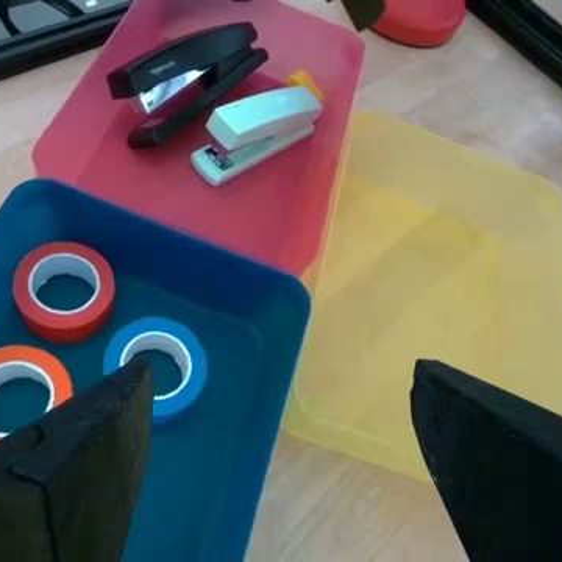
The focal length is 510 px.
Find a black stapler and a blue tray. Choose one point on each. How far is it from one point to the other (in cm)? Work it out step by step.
Black stapler: pixel (208, 60), depth ≈ 38.9 cm
Blue tray: pixel (191, 283), depth ≈ 33.9 cm
Gap across the image ≈ 17.3 cm
Depth gap = 38.9 - 33.9 = 5.0 cm
Total distance = sqrt(gap across the image^2 + depth gap^2) = sqrt(17.3^2 + 5.0^2) = 18.0 cm
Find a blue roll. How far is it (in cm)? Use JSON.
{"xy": [153, 333], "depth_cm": 31.1}
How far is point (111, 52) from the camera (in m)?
0.370
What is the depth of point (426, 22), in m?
0.550
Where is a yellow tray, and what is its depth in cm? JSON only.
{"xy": [444, 288], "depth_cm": 41.6}
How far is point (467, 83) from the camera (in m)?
0.555
